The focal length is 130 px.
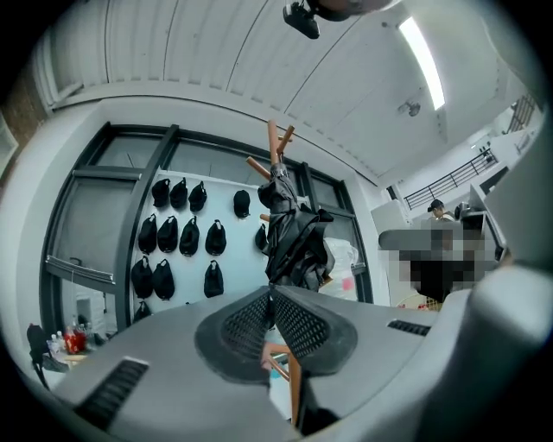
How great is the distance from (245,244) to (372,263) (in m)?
1.815

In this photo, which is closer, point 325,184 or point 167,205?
point 167,205

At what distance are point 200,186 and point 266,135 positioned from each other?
3.092 ft

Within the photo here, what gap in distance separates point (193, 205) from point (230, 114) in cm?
97.0

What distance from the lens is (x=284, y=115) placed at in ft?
4.362

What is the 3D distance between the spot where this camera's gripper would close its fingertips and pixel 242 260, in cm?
94.7

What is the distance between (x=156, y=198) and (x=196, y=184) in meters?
0.346

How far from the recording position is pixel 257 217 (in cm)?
118.3

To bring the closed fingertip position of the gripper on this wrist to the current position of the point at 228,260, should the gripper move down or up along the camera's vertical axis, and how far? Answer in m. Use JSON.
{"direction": "down", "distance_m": 0.241}

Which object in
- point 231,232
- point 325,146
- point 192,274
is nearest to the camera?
point 192,274

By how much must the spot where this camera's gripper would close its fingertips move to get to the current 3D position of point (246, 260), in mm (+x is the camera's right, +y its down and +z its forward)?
(-236, 257, 889)

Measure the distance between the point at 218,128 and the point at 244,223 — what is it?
106.9 cm

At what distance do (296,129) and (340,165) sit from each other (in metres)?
0.925

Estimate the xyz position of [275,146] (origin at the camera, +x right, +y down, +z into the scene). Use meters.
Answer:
(-0.001, -0.236, 0.376)

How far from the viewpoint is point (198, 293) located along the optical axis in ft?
2.448

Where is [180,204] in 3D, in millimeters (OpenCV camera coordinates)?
(-729, -133, 865)

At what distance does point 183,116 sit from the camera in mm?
923

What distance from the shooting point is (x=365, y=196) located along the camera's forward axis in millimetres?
1874

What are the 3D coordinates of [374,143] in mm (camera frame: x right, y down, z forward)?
(1652, -1299, 1670)

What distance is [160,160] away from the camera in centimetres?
84.0

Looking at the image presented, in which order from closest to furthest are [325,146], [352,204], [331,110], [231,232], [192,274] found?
[192,274] → [231,232] → [331,110] → [325,146] → [352,204]

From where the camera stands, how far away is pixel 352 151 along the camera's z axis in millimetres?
1889

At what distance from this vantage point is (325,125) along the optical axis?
1.470 metres

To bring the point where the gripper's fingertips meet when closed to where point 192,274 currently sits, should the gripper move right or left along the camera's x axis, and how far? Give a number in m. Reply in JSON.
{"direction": "left", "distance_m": 0.580}

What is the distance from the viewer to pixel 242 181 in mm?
1310

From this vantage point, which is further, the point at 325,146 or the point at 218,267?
the point at 325,146

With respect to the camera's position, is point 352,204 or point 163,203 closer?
point 163,203
